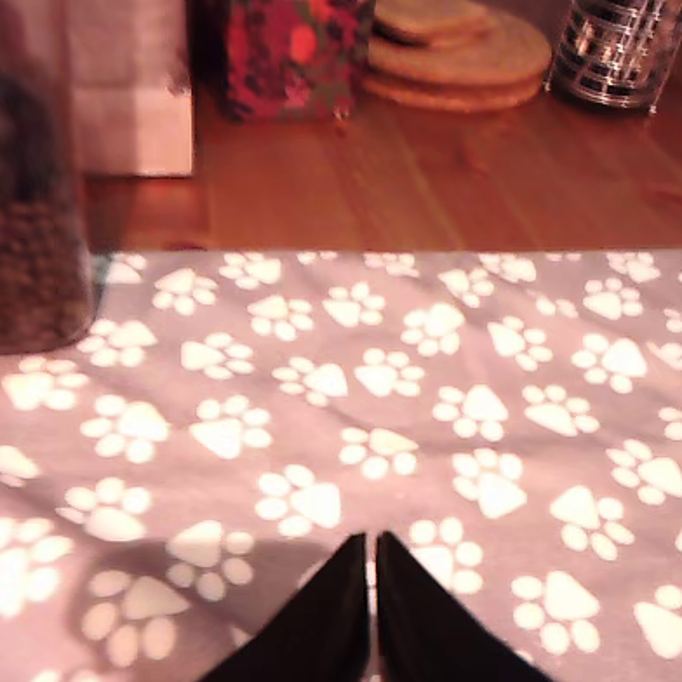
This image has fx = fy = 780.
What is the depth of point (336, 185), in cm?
48.5
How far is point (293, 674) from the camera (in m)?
0.08
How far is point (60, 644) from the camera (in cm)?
24.4
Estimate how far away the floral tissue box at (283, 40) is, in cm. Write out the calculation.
Real size ≈ 9.6 cm
Opposite edges: (223, 40), (367, 40)
Apparent size = 367 − 223 = 144 px
Depth = focal length × real size / apparent size = 780 × 9.6 / 144 = 52.0 cm
